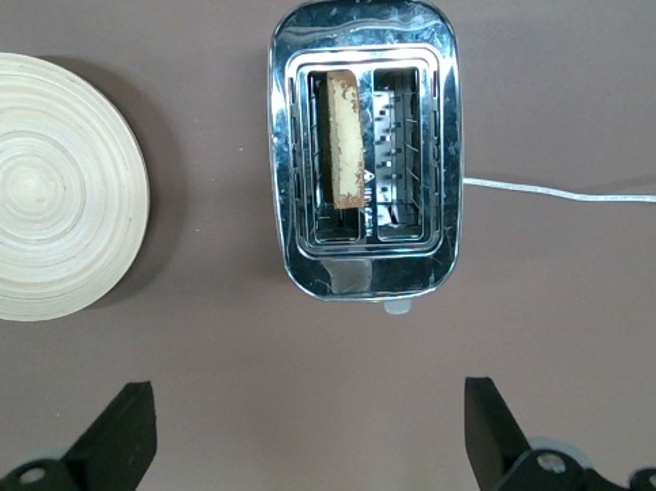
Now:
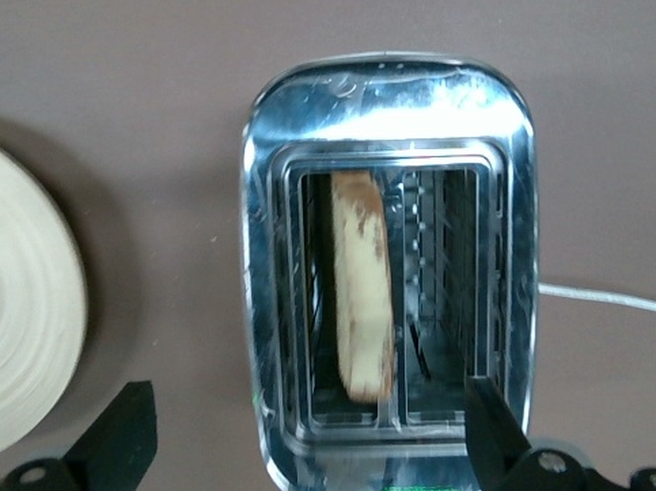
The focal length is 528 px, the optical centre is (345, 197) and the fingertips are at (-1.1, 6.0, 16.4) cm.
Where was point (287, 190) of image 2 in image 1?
[298, 84]
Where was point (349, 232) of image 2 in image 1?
[337, 97]
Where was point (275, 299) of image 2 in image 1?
[291, 154]
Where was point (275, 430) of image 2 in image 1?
[291, 241]
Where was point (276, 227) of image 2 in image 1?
[291, 108]
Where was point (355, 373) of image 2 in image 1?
[343, 188]
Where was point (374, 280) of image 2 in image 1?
[352, 123]
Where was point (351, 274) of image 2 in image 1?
[338, 122]
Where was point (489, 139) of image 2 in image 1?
[428, 47]
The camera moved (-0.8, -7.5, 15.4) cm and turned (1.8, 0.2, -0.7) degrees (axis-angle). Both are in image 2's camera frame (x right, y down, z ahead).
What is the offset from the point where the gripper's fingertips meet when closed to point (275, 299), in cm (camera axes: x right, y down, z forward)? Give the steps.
In image 1: (291, 154)
Lens distortion: small
Corrected for the turn = (291, 154) rotated by (-1.8, -0.2, 0.7) degrees = (290, 170)
Parallax in y = 170 - 299 = -129 px
Pixels from centre = 170 - 197 = -27 px
Depth = (focal length × move down - pixels from centre × move ahead) / parallax = (528 × (-7.5) - (-27) × 15.4) / (-129) = (-3960 - (-415.8)) / (-129) = -3544.2 / (-129) = 27.5 cm
Right of the camera = (x - centre x) × depth / focal length = (275 - 345) × 27.5 / 528 = -3.6 cm
Down from the camera = (y - centre y) × depth / focal length = (299 - 197) × 27.5 / 528 = 5.3 cm
Offset = (right, down, depth) - fingertips = (-3.6, 5.3, 27.5) - (-1.1, 6.0, 16.4) = (-2.5, -0.7, 11.1) cm
Between the fingers? no
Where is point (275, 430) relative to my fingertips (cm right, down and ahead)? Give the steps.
In image 1: (291, 241)
Lens distortion: small
Corrected for the turn = (291, 241) rotated by (-1.8, -0.2, 0.7) degrees = (288, 257)
Parallax in y = 257 - 430 = -173 px
Pixels from centre = 257 - 197 = 60 px
Depth = (focal length × move down - pixels from centre × move ahead) / parallax = (528 × (-7.5) - 60 × 15.4) / (-173) = (-3960 - 924) / (-173) = -4884 / (-173) = 28.2 cm
Right of the camera ≈ -3.8 cm
Down from the camera ≈ 12.6 cm
Offset = (right, down, depth) - fingertips = (-3.8, 12.6, 28.2) - (-1.1, 6.0, 16.4) = (-2.7, 6.6, 11.8) cm
Between the fingers? no
